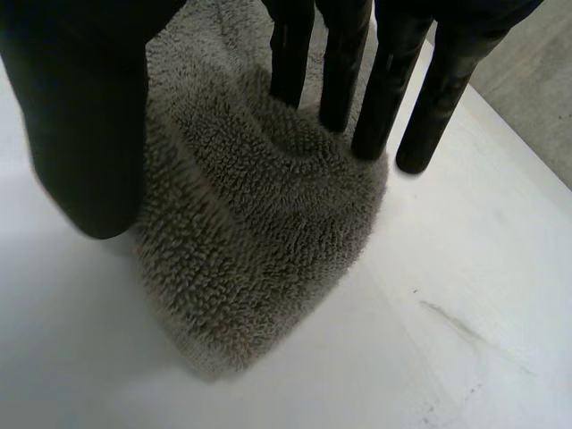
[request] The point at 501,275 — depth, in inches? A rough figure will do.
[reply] about 9in
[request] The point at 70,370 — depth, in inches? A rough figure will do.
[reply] about 3in
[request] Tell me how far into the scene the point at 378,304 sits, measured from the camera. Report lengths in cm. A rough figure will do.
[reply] about 16cm
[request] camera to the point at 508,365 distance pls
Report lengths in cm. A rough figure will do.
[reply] about 18cm
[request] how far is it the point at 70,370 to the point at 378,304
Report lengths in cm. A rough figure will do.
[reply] about 12cm
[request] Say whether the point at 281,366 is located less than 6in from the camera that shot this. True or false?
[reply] true
